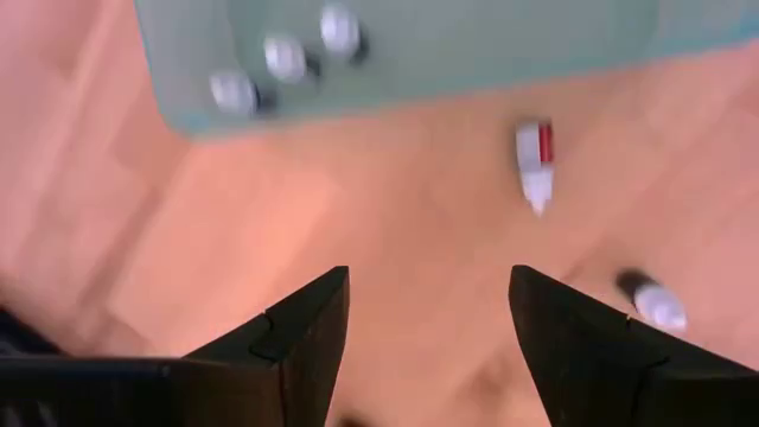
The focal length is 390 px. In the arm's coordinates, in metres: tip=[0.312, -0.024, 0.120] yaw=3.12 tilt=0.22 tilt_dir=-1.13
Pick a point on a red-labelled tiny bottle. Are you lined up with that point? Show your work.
Red-labelled tiny bottle: at (534, 160)
Going straight down, the gripper lands at: (421, 218)
Gap right in the picture ≈ 0.059 m
Gap up in the picture ≈ 0.034 m
Picture right, in the arm's axes = (cos(yaw), sin(yaw)) = (cos(3.12), sin(3.12)) = (-1.000, 0.022)
Picture up, in the arm's axes = (-sin(yaw), cos(yaw)) = (-0.022, -1.000)
Move = gap right · picture right + gap up · picture up = 0.059 · (-1.000, 0.022) + 0.034 · (-0.022, -1.000) = (-0.060, -0.033) m
Goal = tip + move = (0.312, -0.024) + (-0.060, -0.033) = (0.252, -0.057) m
Length of the move = √((-0.060)² + (-0.033)²) = 0.068 m
Lined up (within 0.02 m)? 0.068 ≥ 0.02, so no
